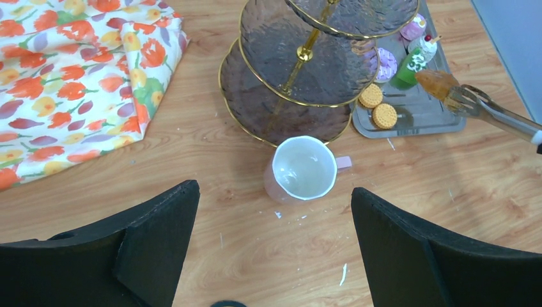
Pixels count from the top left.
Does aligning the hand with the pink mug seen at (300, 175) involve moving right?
yes

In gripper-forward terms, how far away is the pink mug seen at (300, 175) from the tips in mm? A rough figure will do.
~171 mm

